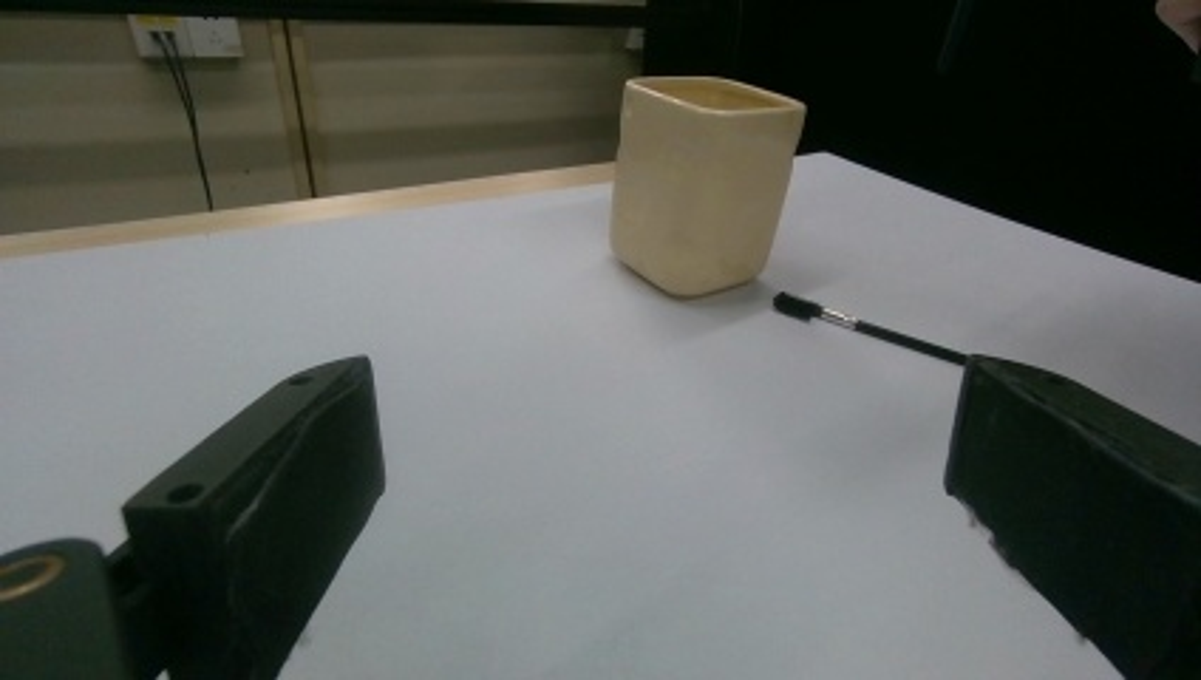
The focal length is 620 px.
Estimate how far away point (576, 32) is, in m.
1.640
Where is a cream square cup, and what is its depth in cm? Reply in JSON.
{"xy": [712, 128], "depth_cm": 30.4}
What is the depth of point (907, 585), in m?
0.209
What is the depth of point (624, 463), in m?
0.246
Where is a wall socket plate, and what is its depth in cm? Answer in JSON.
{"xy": [205, 35], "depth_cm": 116.5}
